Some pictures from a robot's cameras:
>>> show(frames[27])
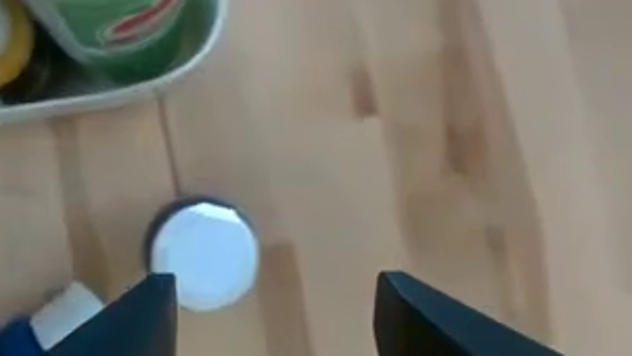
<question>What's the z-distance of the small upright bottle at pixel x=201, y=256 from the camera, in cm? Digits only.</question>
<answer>17.1</answer>
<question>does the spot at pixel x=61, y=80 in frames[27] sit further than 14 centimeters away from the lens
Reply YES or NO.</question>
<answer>YES</answer>
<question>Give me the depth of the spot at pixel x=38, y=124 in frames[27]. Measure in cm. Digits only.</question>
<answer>25.7</answer>
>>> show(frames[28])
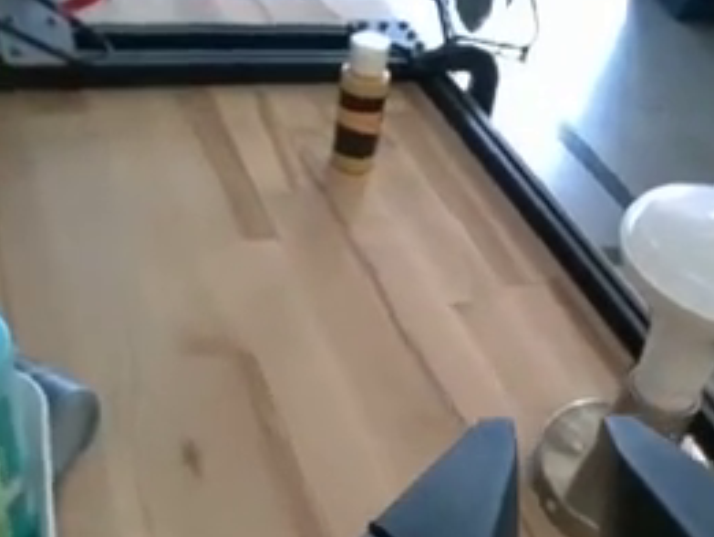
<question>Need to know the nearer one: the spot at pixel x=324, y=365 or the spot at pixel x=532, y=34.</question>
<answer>spot at pixel x=324, y=365</answer>
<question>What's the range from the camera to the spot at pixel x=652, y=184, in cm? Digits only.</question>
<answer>243.0</answer>
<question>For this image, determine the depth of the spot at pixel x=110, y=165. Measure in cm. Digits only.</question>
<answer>64.5</answer>
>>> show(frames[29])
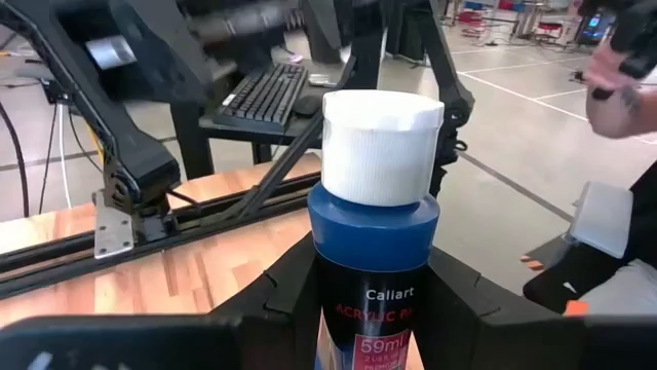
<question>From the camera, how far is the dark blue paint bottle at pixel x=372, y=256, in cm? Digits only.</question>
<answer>7.3</answer>
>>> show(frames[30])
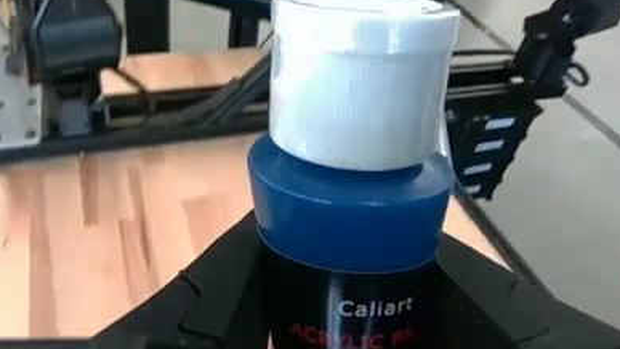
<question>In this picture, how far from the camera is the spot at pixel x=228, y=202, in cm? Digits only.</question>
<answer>49.6</answer>
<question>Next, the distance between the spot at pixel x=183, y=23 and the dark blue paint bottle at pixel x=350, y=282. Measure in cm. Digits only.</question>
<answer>86.0</answer>
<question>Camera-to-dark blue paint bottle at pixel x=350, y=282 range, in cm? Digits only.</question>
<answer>7.6</answer>
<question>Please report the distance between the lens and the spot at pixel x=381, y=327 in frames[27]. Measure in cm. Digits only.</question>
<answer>10.7</answer>
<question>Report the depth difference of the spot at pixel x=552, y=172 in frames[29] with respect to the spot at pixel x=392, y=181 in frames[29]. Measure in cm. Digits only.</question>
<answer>232.0</answer>
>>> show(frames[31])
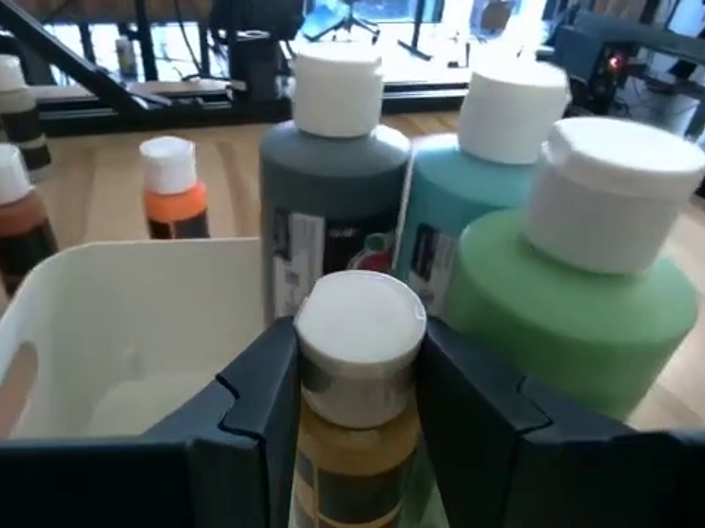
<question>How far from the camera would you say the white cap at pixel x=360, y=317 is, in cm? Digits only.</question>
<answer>9.5</answer>
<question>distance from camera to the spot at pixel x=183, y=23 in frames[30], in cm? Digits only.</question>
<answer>86.0</answer>
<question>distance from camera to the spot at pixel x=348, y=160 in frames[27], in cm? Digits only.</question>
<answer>28.3</answer>
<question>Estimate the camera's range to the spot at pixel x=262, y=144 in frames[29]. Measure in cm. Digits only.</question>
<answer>75.3</answer>
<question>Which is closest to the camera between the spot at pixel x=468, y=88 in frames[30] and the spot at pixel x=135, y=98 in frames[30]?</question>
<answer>spot at pixel x=135, y=98 in frames[30]</answer>
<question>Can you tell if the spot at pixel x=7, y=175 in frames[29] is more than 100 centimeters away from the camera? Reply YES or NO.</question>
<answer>YES</answer>
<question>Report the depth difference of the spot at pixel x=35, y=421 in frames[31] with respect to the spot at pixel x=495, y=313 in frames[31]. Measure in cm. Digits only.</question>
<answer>6.4</answer>
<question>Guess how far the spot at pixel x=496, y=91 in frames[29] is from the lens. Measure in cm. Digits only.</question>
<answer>373.4</answer>
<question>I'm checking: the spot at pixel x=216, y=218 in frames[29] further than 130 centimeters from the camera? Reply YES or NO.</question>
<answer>NO</answer>
